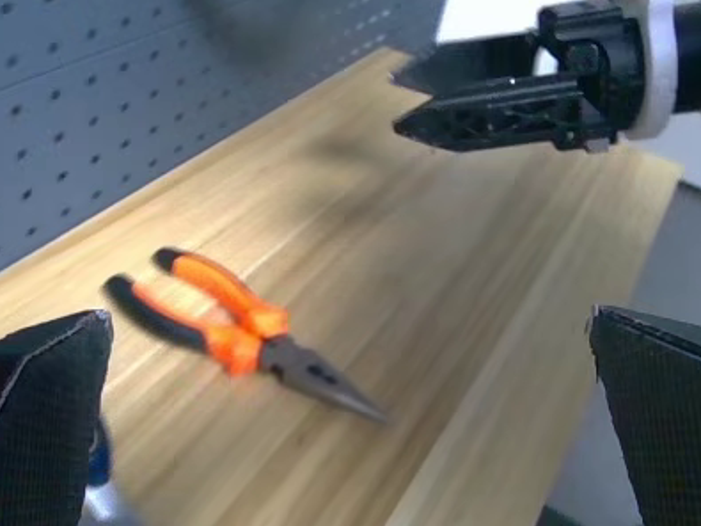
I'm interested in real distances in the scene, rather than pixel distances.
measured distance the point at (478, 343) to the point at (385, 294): 2.3 inches
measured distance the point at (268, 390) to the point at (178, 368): 1.8 inches
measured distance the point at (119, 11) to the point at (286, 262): 6.6 inches
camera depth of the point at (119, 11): 14.7 inches
